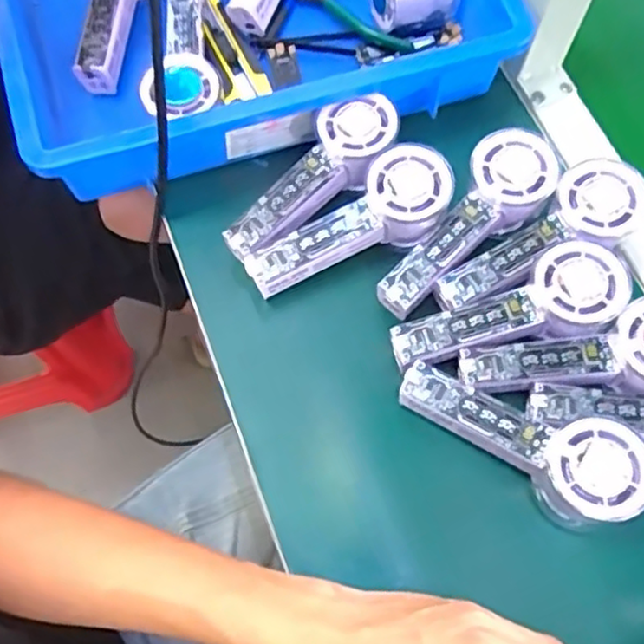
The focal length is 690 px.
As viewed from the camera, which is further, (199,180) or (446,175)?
(199,180)

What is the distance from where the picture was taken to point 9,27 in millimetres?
510

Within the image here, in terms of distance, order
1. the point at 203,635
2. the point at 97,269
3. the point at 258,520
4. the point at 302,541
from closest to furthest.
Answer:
1. the point at 203,635
2. the point at 302,541
3. the point at 258,520
4. the point at 97,269

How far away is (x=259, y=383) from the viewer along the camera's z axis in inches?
19.19

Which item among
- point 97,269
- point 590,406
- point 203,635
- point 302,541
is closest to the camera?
point 203,635

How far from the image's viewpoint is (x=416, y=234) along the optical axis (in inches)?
18.80

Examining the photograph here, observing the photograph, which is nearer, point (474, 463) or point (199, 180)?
point (474, 463)

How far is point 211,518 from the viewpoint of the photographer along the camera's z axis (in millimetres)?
578

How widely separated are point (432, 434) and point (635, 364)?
13.3 cm

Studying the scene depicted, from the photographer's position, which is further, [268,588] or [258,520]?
[258,520]

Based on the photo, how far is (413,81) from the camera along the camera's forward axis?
49.6 cm

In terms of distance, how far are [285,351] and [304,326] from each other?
0.022 m

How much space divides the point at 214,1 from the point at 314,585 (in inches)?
18.32

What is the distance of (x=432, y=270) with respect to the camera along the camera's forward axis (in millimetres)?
459

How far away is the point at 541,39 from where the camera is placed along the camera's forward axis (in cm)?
53.6

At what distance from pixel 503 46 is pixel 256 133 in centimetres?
18.8

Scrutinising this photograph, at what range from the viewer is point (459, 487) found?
45.9cm

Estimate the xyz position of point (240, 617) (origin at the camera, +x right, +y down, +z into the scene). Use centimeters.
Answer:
(-4.4, 15.9, 37.1)

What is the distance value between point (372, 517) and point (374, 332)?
0.126 metres

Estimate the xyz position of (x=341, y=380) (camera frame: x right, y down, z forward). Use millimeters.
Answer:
(13, 41, 477)

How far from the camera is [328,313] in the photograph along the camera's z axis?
0.485 meters

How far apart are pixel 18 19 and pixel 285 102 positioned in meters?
0.256

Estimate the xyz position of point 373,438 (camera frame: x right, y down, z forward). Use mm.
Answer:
(35, 79, 471)
